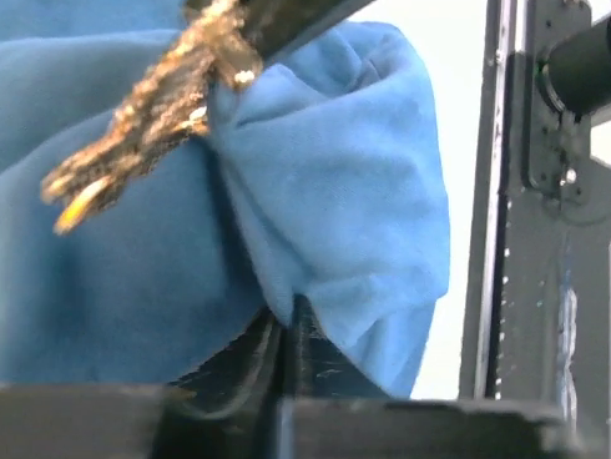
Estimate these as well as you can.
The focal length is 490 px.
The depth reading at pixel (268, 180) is 0.13 m.
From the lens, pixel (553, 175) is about 0.38 m away.
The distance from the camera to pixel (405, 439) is 0.03 m.
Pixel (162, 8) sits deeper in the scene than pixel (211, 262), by 0.11 m.
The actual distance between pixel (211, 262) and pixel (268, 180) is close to 0.04 m.
